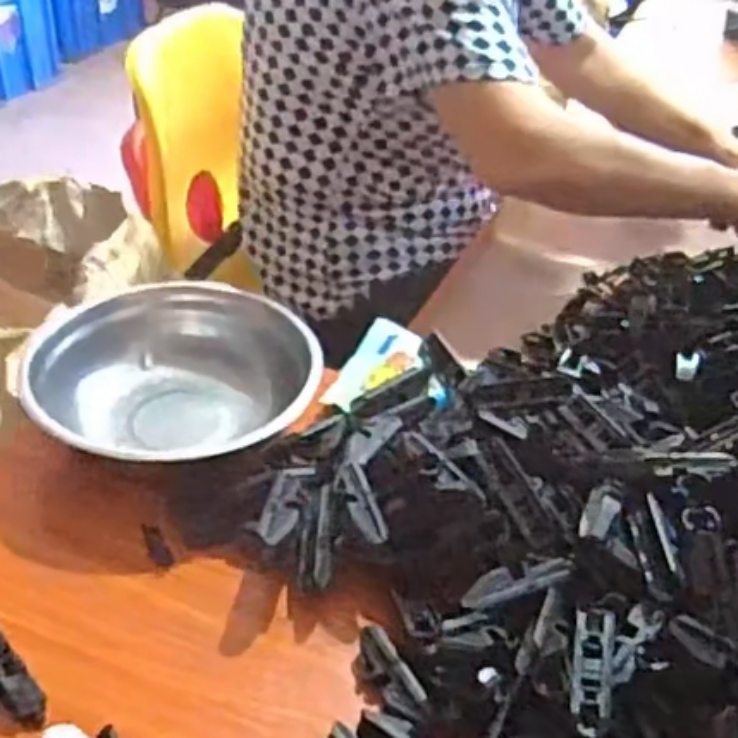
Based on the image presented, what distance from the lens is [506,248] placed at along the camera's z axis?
1067 mm

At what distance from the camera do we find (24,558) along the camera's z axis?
0.65m

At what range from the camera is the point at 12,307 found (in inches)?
39.50

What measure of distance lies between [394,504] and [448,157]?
57.1 cm

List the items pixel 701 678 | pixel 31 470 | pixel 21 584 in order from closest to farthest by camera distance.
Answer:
1. pixel 701 678
2. pixel 21 584
3. pixel 31 470

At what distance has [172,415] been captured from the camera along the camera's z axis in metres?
0.79

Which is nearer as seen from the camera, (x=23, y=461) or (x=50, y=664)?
(x=50, y=664)

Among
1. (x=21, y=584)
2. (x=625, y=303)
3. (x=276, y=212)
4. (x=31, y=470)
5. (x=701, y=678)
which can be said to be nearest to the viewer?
(x=701, y=678)

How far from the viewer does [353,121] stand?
1.04m

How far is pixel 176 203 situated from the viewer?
1215mm

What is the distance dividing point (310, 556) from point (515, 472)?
139mm

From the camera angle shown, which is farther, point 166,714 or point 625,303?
point 625,303

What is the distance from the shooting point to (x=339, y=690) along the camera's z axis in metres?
0.57

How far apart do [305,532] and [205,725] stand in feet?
0.43

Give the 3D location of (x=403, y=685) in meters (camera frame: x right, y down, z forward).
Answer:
(0.020, 0.180, 0.560)

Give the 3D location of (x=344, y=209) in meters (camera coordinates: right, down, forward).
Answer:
(-0.025, -0.179, 1.098)

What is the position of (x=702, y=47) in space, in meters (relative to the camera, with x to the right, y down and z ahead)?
(0.639, -0.616, 1.818)

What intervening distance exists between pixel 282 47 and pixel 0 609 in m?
0.65

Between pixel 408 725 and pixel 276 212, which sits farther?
pixel 276 212

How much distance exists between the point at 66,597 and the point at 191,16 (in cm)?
81.9

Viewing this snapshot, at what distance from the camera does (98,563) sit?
0.65 metres

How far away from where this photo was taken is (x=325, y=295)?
1134 mm

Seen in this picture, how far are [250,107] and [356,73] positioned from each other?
0.15 metres
